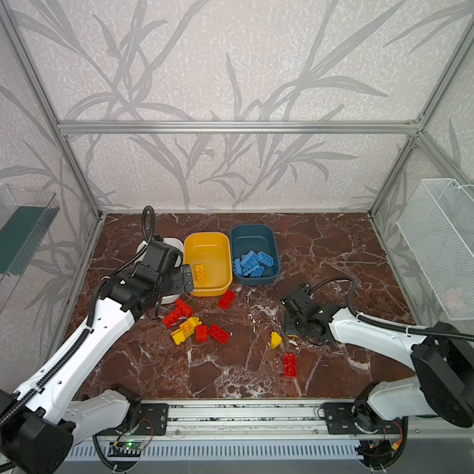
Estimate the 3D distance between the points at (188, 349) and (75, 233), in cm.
63.9
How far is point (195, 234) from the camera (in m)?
1.076
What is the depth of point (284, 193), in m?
1.211
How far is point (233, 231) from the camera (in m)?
1.084
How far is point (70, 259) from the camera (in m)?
1.086
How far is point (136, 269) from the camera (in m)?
0.572
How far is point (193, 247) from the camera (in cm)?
107.4
